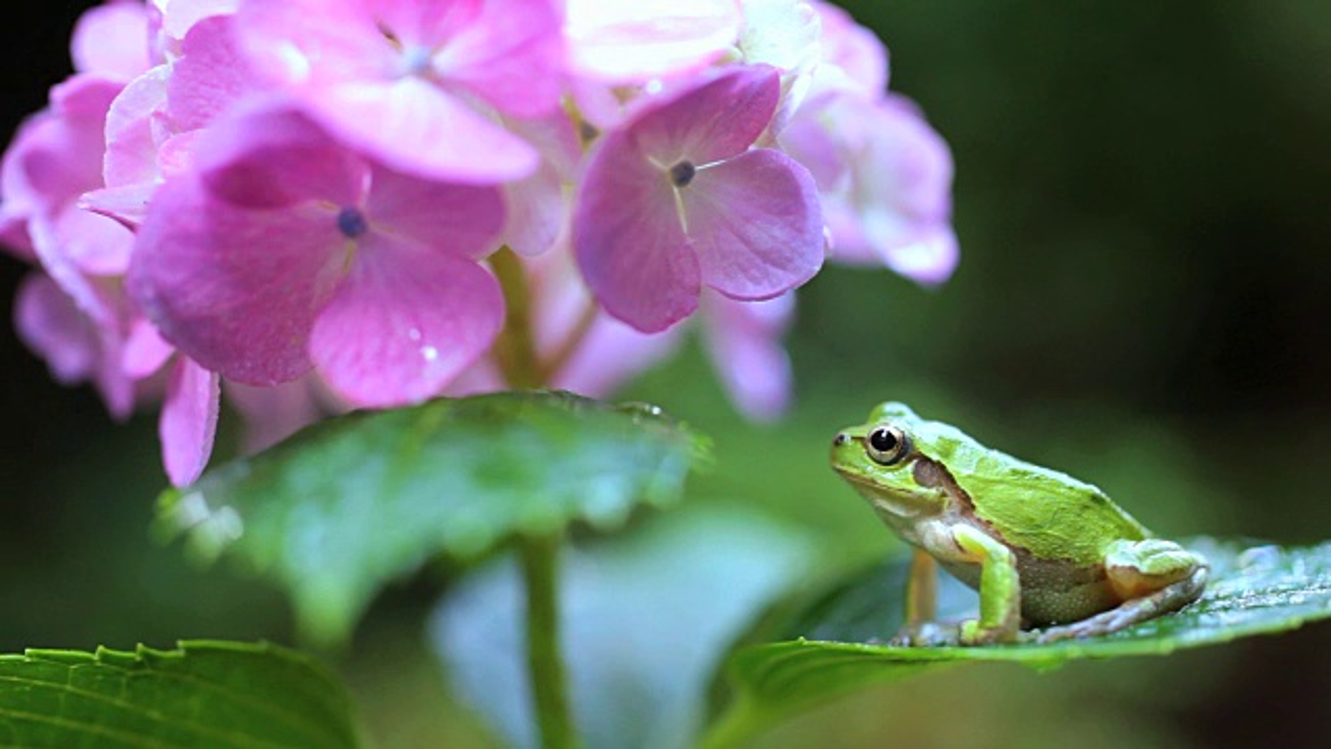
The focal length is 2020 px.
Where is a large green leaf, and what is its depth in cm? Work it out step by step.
Location: (425, 489)
Edge pixels: (171, 531), (699, 440)
Size in pixels = sqrt((699 - 171)^2 + (531 - 440)^2) = 536 px
True size: about 4.9 cm
Depth = focal length * true size / size in pixels = 2020 * 4.9 / 536 = 18.5 cm
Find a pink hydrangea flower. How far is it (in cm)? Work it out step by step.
Location: (317, 265)
Edge pixels: (146, 219), (500, 311)
Size in pixels = sqrt((500 - 146)^2 + (311 - 219)^2) = 366 px
True size: about 3.4 cm
Depth = focal length * true size / size in pixels = 2020 * 3.4 / 366 = 18.8 cm
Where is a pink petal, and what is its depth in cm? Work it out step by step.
Location: (423, 132)
Edge pixels: (308, 96), (535, 167)
Size in pixels = sqrt((535 - 308)^2 + (167 - 96)^2) = 238 px
True size: about 2.1 cm
Depth = focal length * true size / size in pixels = 2020 * 2.1 / 238 = 17.8 cm
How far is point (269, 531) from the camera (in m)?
0.182
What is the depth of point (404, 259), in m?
0.189
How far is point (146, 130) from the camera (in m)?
0.199
